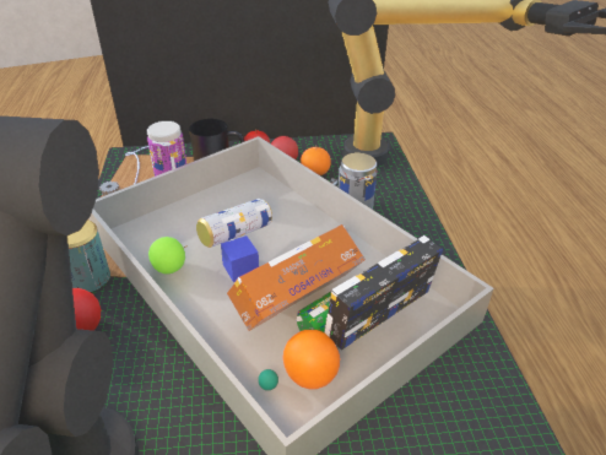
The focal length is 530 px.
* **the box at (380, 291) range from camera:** 28.4 inches.
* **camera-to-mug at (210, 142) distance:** 45.1 inches.
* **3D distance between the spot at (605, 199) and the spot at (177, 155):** 82.5 inches.
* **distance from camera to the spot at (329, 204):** 40.9 inches.
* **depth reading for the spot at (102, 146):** 106.9 inches.
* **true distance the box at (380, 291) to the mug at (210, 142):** 23.3 inches.
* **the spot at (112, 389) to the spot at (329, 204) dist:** 20.4 inches.
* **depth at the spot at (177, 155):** 41.2 inches.
